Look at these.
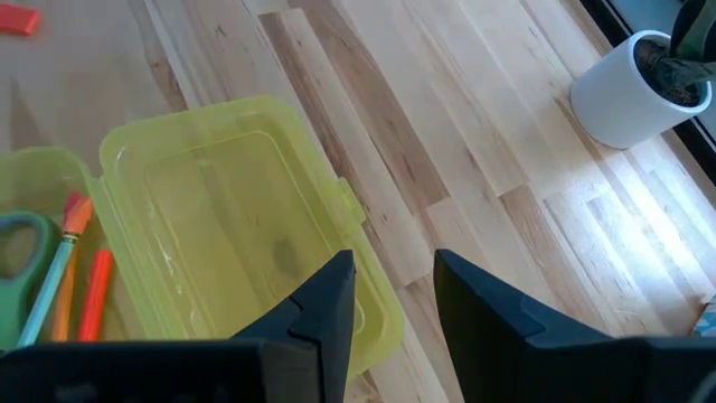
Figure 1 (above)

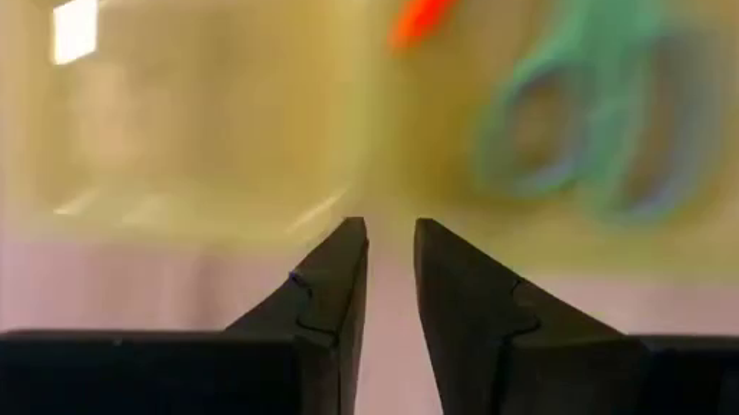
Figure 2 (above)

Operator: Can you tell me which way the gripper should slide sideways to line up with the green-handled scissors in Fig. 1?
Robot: left
